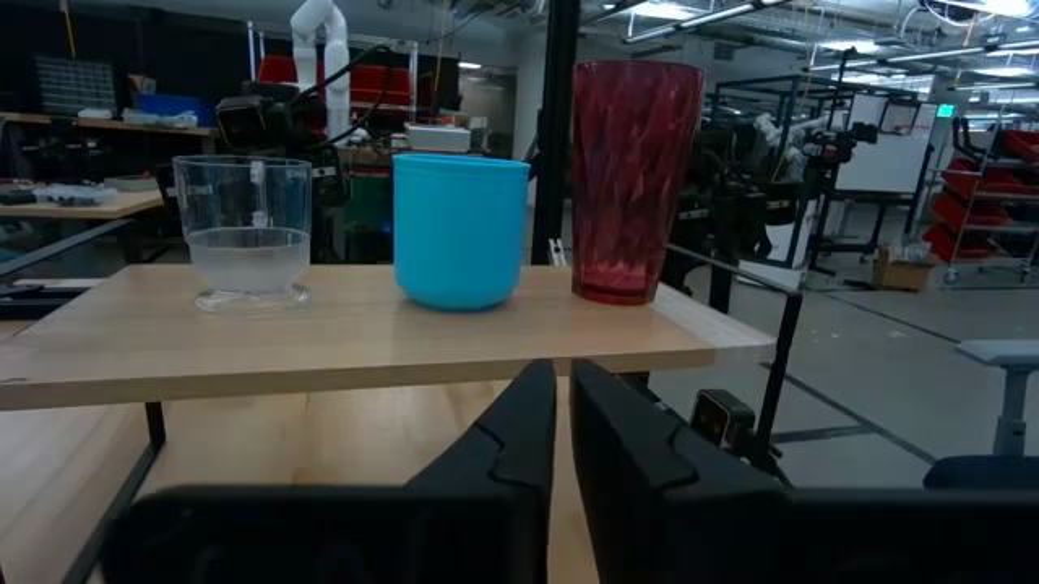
To help someone find the bright blue handled mug, should I tell them to look left of the red cup in the image?
A. no
B. yes
=> B
Tallying items from right to left across the image, does the red cup get tallied before the bright blue handled mug?
A. yes
B. no
=> A
